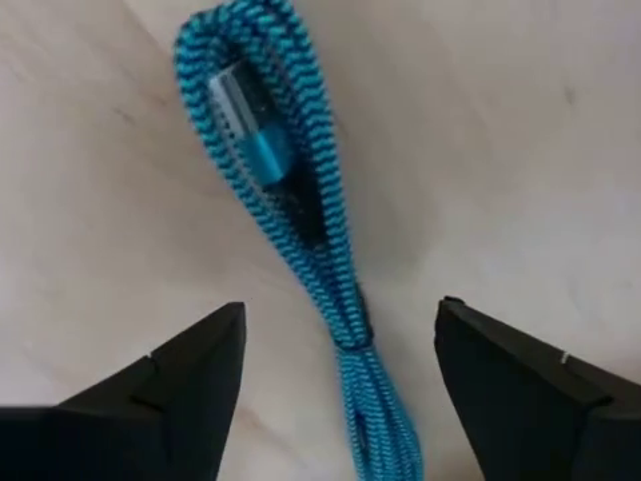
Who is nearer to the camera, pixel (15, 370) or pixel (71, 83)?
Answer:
The nearer one is pixel (71, 83).
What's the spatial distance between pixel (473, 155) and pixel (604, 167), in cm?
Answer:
Close to 3.5 centimeters.
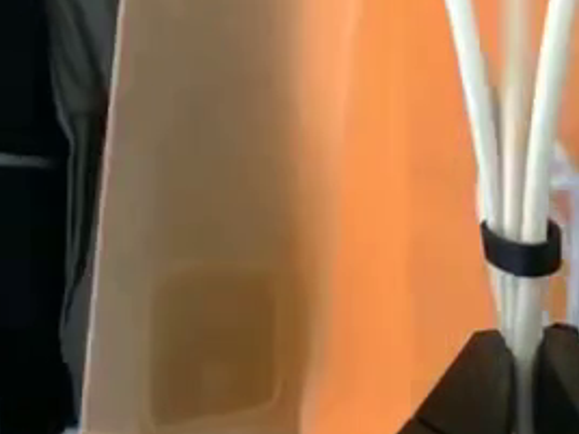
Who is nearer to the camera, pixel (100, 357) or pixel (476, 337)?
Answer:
The nearer one is pixel (476, 337).
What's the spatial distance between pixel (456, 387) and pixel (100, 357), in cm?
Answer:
Close to 11.9 centimeters.
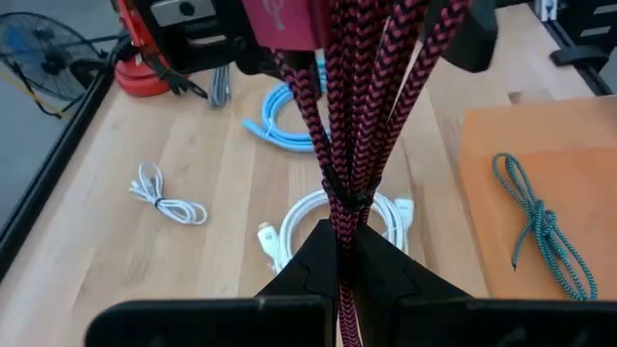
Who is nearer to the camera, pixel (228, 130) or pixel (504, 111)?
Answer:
The nearer one is pixel (504, 111).
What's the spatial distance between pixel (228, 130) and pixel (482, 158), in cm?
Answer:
Close to 33.1 centimeters.
